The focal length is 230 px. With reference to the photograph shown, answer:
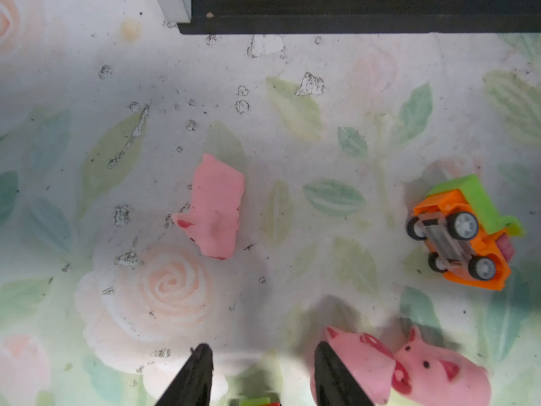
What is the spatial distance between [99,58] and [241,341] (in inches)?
6.67

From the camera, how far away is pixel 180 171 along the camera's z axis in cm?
12.8

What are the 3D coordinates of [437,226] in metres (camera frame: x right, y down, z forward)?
(0.084, 0.012, 0.117)

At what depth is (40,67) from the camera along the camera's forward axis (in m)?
0.13

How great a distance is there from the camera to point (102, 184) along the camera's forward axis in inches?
4.93

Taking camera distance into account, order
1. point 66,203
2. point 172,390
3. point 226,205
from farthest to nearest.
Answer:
point 66,203 → point 226,205 → point 172,390

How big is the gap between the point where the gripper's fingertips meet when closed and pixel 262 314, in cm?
3.6

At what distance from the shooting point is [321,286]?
0.13 meters

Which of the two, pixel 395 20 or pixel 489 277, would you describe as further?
pixel 395 20

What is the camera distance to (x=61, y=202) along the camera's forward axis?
0.405 feet

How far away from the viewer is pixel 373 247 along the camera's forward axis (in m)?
0.13

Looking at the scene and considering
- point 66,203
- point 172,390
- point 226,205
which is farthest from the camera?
point 66,203

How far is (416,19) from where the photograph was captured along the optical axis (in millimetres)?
132

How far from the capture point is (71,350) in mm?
120

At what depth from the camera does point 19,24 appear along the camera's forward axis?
127 mm

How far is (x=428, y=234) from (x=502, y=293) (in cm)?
6.4

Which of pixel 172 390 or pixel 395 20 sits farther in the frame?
pixel 395 20

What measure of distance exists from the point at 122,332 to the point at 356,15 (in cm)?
20.6

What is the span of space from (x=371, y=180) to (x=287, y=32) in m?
0.09

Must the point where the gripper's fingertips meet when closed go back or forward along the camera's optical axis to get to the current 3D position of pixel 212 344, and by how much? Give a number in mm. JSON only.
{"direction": "forward", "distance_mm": 33}

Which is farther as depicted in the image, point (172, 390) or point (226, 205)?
point (226, 205)

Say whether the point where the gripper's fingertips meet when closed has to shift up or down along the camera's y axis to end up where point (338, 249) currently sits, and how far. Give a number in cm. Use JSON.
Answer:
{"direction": "up", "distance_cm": 3.0}

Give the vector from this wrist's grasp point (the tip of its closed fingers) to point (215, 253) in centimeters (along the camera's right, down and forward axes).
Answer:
(-2.2, -3.4, 1.2)

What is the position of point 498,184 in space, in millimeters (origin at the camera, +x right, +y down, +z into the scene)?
(134, -10, 140)

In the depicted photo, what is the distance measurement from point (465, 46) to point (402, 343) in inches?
6.52

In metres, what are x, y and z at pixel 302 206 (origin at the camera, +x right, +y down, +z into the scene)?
(0.018, 0.003, 0.132)

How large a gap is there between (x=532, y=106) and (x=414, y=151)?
0.07m
